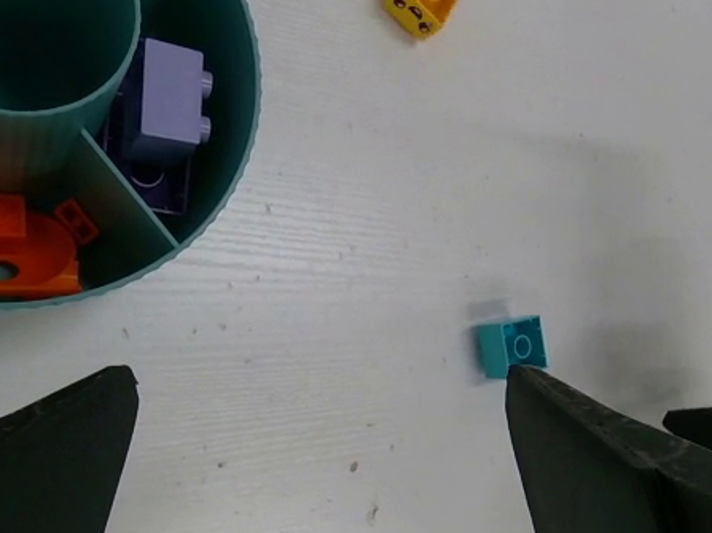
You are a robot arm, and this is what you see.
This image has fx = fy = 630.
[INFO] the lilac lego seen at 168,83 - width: 1.0in.
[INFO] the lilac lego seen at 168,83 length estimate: 1.6in.
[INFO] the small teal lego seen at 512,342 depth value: 13.7in.
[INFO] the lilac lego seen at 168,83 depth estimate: 7.9in.
